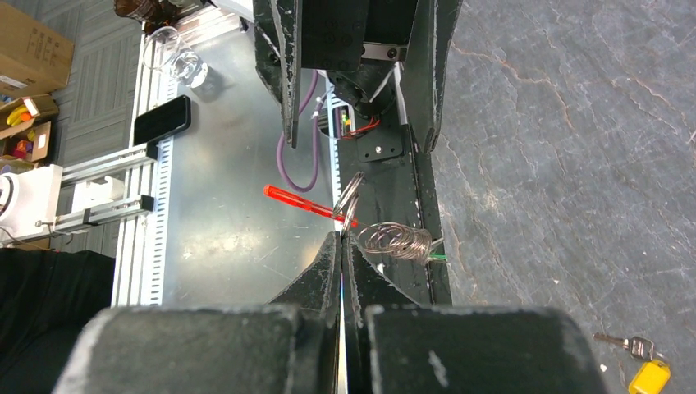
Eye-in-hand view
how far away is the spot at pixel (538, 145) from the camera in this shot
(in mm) about 464 millimetres
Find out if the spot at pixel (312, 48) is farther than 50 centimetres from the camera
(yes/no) no
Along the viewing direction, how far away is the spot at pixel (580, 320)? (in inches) about 15.8 inches
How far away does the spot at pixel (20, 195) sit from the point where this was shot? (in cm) about 72.4 centimetres
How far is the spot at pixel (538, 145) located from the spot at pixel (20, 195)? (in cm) about 96.4 centimetres
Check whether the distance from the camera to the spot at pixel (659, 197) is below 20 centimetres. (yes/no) no
